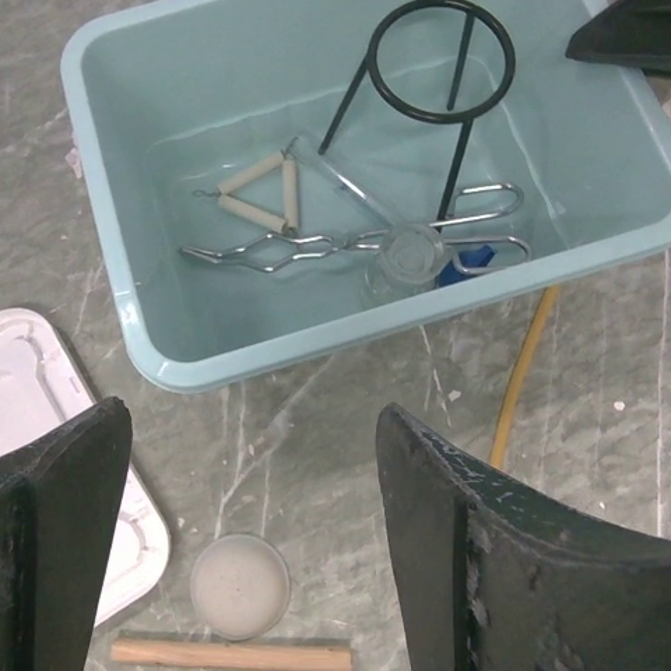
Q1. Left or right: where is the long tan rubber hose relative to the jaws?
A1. Right.

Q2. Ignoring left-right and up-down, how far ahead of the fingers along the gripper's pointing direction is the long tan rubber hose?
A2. Around 20.6 cm.

